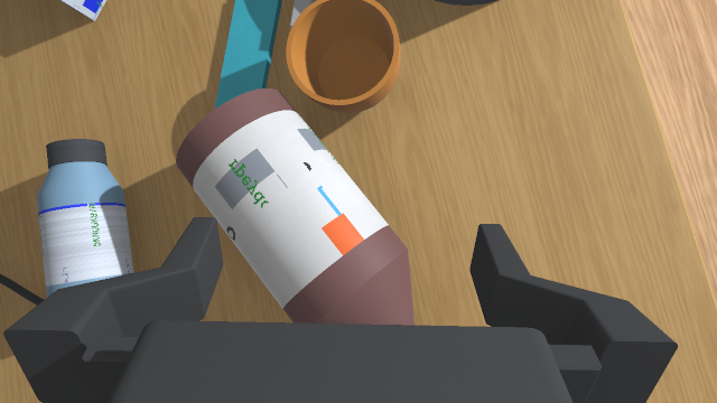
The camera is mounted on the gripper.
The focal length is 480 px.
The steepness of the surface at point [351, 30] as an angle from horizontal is 70°.
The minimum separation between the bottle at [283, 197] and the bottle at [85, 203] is 2in.
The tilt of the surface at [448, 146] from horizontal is 0°.
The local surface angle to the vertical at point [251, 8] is 90°.
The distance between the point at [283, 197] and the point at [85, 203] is 5in.
